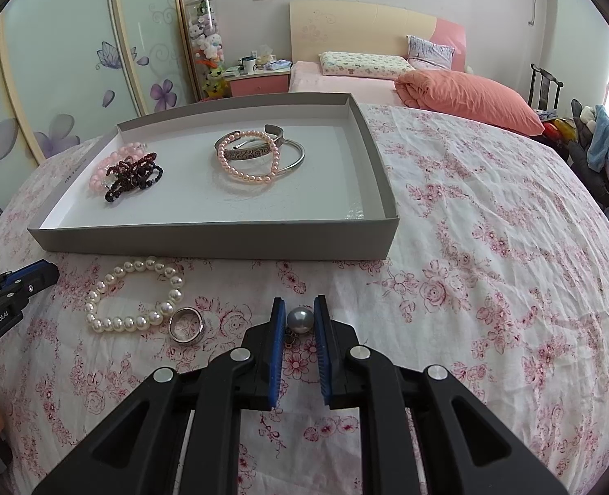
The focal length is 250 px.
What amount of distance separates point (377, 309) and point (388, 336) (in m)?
0.016

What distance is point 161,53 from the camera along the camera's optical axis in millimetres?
1171

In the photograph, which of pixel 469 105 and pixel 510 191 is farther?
pixel 469 105

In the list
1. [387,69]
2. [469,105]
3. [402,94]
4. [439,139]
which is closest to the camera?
[439,139]

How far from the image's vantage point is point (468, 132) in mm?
271

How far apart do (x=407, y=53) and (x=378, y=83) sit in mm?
706

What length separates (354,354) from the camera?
76 millimetres

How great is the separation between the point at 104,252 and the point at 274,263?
0.134 metres

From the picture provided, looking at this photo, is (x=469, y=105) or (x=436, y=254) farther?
(x=469, y=105)

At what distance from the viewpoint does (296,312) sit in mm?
120

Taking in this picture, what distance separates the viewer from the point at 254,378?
0.071 m

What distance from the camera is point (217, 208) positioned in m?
0.179

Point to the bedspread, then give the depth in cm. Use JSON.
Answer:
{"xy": [484, 241], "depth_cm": 15.3}

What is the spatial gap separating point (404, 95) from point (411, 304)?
4.403 feet

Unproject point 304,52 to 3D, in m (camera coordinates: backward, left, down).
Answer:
(-1.543, -0.008, -1.517)

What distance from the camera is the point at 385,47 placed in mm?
1462

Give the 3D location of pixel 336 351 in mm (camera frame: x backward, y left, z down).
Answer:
(-81, -11, 36)

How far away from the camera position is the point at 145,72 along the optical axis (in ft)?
3.540
